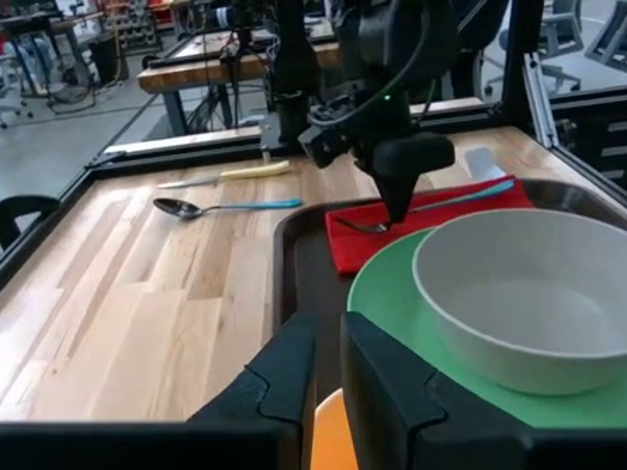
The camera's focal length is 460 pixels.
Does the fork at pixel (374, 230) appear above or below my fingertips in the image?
Above.
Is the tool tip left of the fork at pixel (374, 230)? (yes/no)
Yes.
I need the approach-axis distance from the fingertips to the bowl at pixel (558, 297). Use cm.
Roughly 24.7 centimetres.
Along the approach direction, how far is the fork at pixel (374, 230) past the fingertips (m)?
Roughly 0.405 metres.
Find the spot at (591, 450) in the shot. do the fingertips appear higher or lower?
Higher.
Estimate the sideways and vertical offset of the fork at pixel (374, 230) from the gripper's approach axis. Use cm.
Right by 8.4 centimetres / down by 9.4 centimetres.
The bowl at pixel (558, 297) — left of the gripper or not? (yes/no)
No.
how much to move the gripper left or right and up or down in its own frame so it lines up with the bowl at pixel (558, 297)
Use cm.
Right by 21.2 centimetres / down by 10.5 centimetres.
